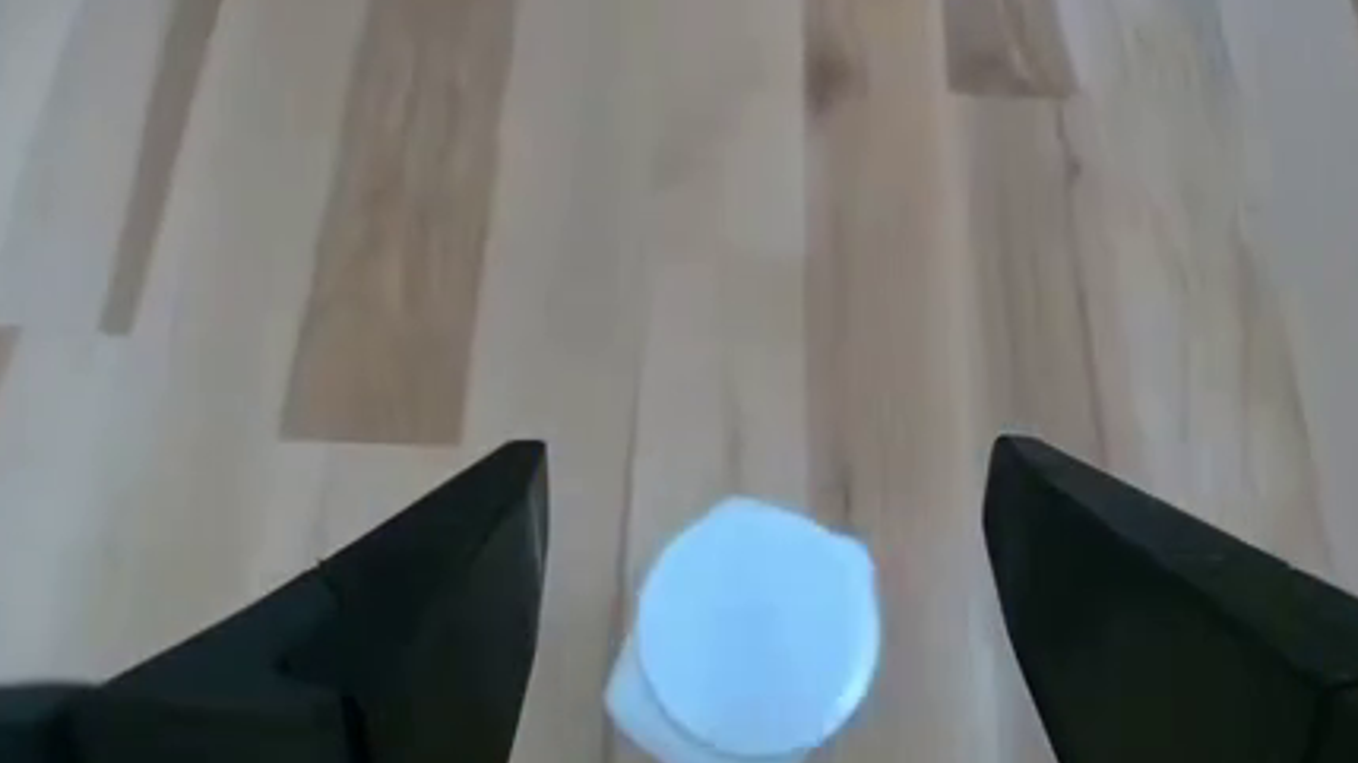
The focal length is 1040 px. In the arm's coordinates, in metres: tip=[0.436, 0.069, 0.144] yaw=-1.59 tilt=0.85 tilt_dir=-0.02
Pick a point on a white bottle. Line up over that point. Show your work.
White bottle: at (751, 650)
Where the gripper would land: (744, 612)
Gap right in the picture ≈ 0.001 m
Gap up in the picture ≈ -0.006 m
Picture right, in the arm's axes = (cos(yaw), sin(yaw)) = (cos(-1.59), sin(-1.59)) = (-0.019, -1.000)
Picture up, in the arm's axes = (-sin(yaw), cos(yaw)) = (1.000, -0.019)
Move = gap right · picture right + gap up · picture up = 0.001 · (-0.019, -1.000) + (-0.006) · (1.000, -0.019) = (-0.006, -0.001) m
New position = tip + move = (0.436, 0.069) + (-0.006, -0.001) = (0.430, 0.068) m
Length of the move = √((-0.006)² + (-0.001)²) = 0.006 m
Already lined up (within 0.02 m)? 0.006 < 0.02, so yes
